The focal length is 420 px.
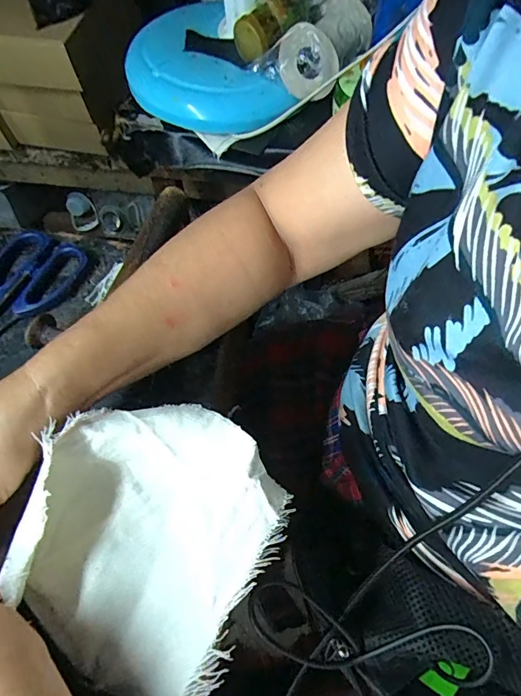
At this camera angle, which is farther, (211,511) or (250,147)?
(250,147)

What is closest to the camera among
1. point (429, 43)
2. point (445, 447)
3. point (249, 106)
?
point (429, 43)

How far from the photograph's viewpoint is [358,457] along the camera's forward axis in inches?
14.15

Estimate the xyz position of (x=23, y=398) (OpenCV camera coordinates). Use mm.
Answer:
(-131, 28, 234)

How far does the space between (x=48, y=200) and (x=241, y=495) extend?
1.14 metres

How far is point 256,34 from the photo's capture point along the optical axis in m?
0.56

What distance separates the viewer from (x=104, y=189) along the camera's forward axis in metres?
1.00

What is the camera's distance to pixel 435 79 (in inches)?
7.71

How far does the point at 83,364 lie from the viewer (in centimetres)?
25.0

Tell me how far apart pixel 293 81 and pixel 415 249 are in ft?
1.53

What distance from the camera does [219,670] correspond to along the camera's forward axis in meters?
0.19

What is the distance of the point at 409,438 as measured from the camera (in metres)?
0.29

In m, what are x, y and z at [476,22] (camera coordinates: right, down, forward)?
(0.086, -0.128, 0.172)

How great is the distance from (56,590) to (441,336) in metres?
0.26

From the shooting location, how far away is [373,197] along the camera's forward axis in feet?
0.82

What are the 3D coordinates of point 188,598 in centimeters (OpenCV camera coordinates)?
(-3.9, 13.5, 22.1)

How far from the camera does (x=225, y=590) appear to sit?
0.21m

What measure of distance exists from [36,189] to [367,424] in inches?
42.10

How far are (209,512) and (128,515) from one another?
0.164 ft

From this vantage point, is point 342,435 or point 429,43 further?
point 342,435

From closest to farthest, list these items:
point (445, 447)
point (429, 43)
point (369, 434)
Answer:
point (429, 43)
point (445, 447)
point (369, 434)

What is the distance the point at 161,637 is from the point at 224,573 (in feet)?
0.15
